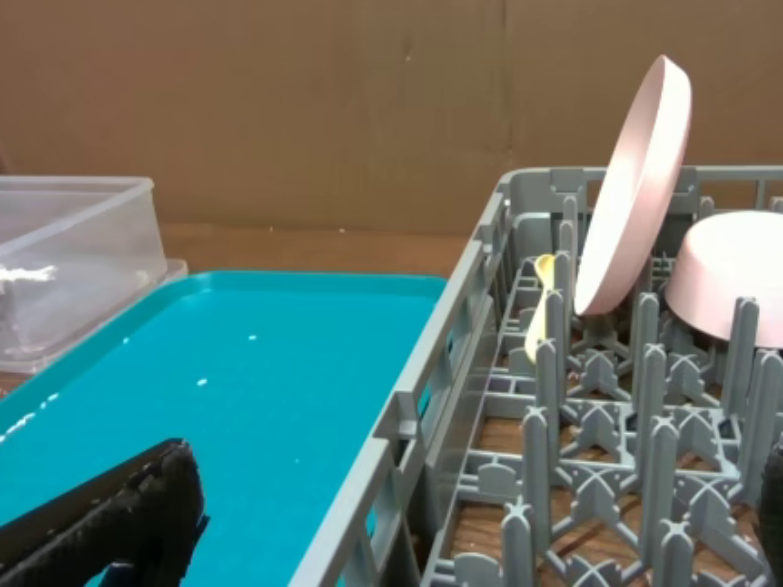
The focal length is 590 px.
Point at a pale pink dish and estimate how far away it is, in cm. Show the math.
Location: (658, 149)
Opposite edges: (596, 313), (677, 68)
Span in pixels = √((677 − 596)² + (313 − 68)²) = 258 px
Actual span ≈ 15.8 cm
Depth = focal length × actual span / span in pixels = 590 × 15.8 / 258 = 36.1 cm
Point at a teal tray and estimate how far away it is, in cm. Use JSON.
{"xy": [247, 366], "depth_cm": 45.3}
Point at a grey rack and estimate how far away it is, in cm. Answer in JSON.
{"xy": [654, 389], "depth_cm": 29.7}
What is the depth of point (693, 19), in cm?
51.9
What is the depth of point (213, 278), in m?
0.574
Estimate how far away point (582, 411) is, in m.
0.360
